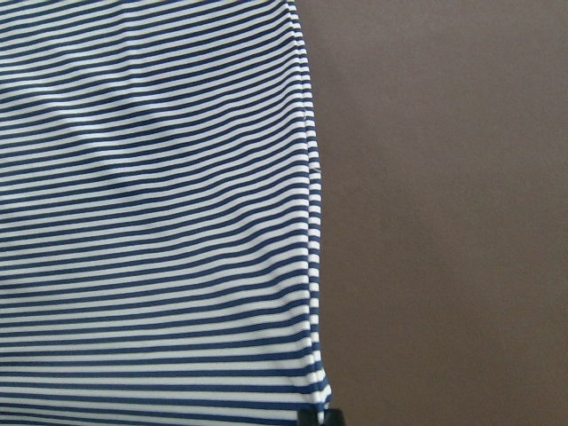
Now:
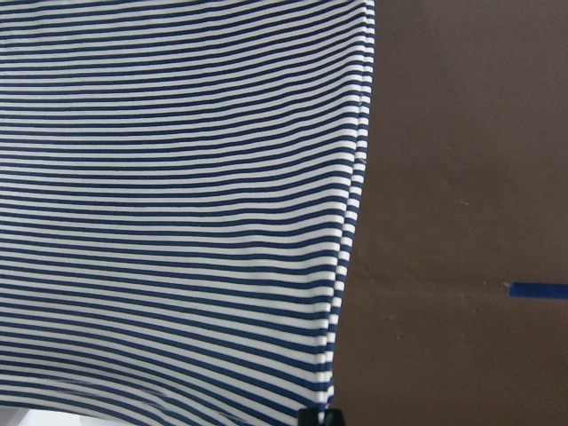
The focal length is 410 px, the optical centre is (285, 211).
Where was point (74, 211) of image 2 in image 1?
out of view
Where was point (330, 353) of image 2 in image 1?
moved
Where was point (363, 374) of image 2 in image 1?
out of view
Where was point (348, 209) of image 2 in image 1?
moved
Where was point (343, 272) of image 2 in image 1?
moved
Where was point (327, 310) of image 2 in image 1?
moved
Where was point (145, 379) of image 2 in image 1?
out of view
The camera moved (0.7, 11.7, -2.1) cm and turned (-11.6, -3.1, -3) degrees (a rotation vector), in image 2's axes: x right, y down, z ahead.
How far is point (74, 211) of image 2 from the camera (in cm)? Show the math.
In image 1: out of view, so can't triangulate
Depth by eye ≈ 24.0 cm
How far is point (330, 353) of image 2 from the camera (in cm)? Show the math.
In image 1: it moved, so can't triangulate
Depth by eye ≈ 17.8 cm
